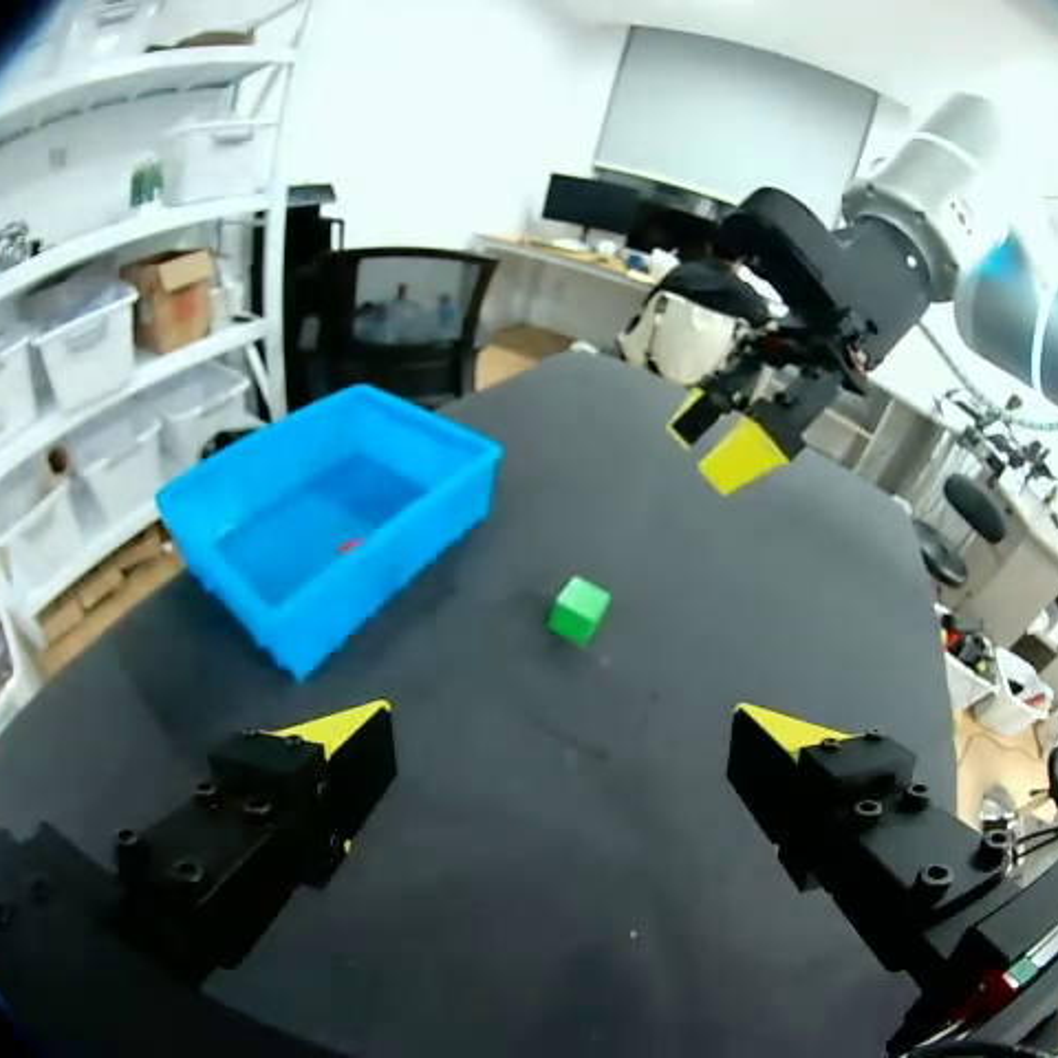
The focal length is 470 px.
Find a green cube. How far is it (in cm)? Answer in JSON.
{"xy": [578, 611], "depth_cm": 31.2}
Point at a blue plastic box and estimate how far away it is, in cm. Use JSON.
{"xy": [318, 516], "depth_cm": 35.4}
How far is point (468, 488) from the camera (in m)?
0.35
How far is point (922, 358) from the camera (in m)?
2.11
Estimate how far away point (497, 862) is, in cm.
20.0
